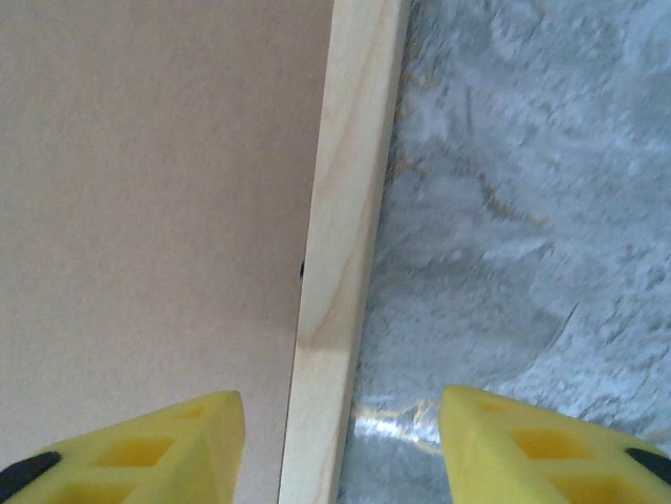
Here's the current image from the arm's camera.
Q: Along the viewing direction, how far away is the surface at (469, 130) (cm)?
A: 10.2 centimeters
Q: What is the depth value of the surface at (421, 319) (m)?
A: 0.114 meters
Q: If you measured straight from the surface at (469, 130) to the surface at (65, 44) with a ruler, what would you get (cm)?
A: 12.7 centimeters
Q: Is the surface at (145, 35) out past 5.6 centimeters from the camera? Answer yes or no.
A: yes
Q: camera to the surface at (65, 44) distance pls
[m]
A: 0.129 meters
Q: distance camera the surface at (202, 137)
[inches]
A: 4.8 inches
